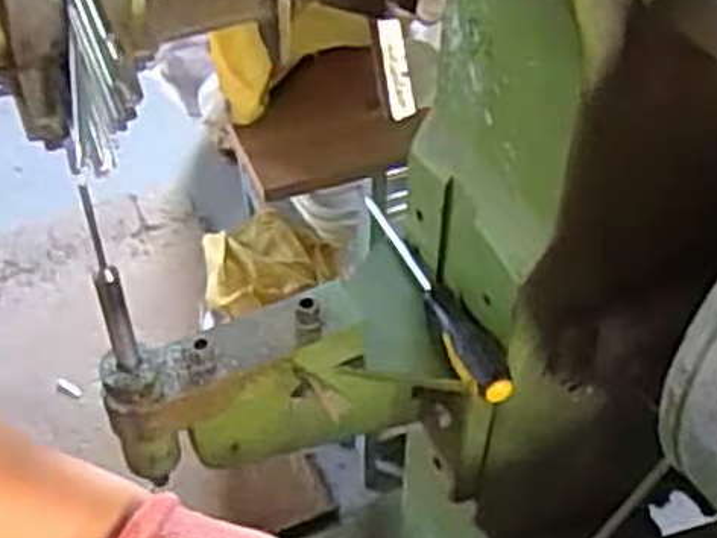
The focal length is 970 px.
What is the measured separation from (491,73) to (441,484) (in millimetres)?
997

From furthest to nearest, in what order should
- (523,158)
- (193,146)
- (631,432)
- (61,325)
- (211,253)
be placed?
(193,146) > (61,325) > (211,253) > (631,432) > (523,158)

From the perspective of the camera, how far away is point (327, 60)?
1.041 m

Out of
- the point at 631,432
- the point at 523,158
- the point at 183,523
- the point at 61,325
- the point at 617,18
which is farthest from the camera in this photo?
the point at 61,325

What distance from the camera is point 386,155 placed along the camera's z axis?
96.7 centimetres

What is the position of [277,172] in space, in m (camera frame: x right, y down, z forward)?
(-0.080, -0.095, 0.958)

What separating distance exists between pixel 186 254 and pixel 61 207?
0.301m

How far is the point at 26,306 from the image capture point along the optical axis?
1.865 metres

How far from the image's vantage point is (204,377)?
2.190 ft

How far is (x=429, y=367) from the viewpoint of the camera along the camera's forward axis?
2.442ft

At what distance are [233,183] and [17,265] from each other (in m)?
0.492

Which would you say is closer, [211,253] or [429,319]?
[429,319]

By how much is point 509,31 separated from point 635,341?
237mm

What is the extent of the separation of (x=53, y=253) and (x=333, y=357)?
1.319 metres

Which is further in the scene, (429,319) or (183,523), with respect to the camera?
(429,319)

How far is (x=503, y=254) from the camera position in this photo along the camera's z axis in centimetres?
65.9

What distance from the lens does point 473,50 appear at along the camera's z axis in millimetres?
633

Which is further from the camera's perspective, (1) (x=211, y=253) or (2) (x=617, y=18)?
(1) (x=211, y=253)

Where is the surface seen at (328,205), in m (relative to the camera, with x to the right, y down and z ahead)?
(-0.051, -0.109, 1.685)

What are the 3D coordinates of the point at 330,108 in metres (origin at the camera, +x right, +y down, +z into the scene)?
(-0.030, -0.169, 1.029)

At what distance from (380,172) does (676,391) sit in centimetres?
49.8

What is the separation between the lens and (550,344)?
28.29 inches

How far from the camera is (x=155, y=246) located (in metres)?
1.941
